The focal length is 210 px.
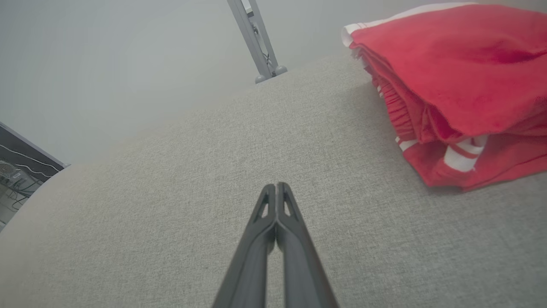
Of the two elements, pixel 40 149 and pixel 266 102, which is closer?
pixel 266 102

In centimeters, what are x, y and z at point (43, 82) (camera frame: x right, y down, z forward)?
(-77.1, -29.6, 66.9)

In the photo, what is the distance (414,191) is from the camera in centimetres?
15.8

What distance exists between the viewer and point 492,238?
126 millimetres

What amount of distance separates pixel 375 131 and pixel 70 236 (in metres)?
0.401

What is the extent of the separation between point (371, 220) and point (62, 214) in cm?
44.7

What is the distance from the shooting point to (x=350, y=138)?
8.21 inches

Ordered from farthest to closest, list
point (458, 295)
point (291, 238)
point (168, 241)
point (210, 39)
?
point (210, 39)
point (168, 241)
point (458, 295)
point (291, 238)

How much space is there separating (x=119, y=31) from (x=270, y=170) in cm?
70.7

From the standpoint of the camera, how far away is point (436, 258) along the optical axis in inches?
5.10

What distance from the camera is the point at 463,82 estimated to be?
131mm

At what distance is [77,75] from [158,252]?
805mm

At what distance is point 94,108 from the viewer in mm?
750

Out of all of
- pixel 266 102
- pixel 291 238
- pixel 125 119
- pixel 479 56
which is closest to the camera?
pixel 291 238

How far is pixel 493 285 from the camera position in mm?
112

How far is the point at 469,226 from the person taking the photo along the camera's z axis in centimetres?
13.3

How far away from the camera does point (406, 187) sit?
16.2cm

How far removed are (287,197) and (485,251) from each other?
13.2 cm

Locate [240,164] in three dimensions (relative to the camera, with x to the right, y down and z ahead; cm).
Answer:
(-3.7, -0.7, 24.0)

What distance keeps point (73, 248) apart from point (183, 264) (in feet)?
0.600

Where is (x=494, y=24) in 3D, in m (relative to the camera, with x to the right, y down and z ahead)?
(0.177, -0.117, 0.156)

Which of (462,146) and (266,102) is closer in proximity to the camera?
(462,146)
